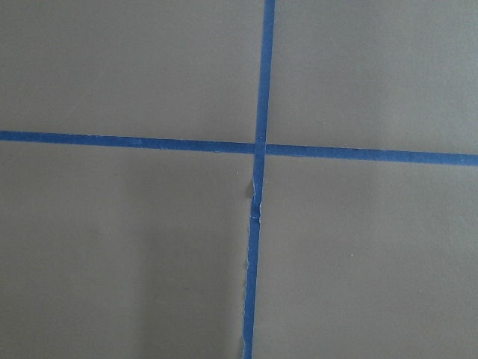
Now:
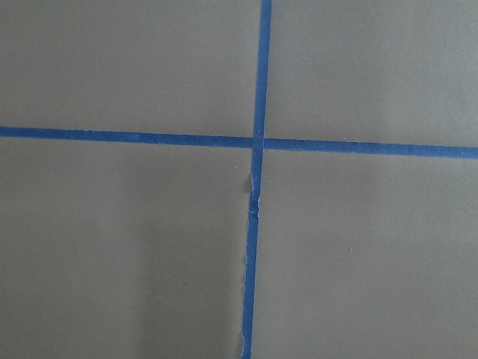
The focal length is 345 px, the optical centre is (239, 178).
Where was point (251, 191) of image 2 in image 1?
[252, 197]
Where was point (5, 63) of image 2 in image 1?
[9, 68]
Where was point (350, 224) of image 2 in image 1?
[351, 230]
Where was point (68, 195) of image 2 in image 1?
[71, 199]
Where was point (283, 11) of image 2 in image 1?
[285, 18]
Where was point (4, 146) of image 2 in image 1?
[7, 150]
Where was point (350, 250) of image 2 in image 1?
[351, 255]
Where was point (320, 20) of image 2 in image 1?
[322, 28]
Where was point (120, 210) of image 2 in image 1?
[123, 214]
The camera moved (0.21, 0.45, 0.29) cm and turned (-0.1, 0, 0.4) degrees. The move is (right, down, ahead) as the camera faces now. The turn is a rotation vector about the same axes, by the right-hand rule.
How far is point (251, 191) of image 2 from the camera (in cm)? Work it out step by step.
In image 1: (252, 197)
Lens distortion: small
Without the rotation = (252, 197) rotated by (0.1, 0, -0.4) degrees = (252, 196)
Disparity in y = 196 - 191 = 5 px, too small to triangulate
Depth by eye ≈ 32.9 cm
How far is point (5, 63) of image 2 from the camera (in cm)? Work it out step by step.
In image 1: (9, 68)
Lens distortion: small
Without the rotation = (9, 68) rotated by (0.1, 0, -0.4) degrees = (8, 69)
Disparity in y = 69 - 63 = 6 px, too small to triangulate
Depth by eye ≈ 35.0 cm
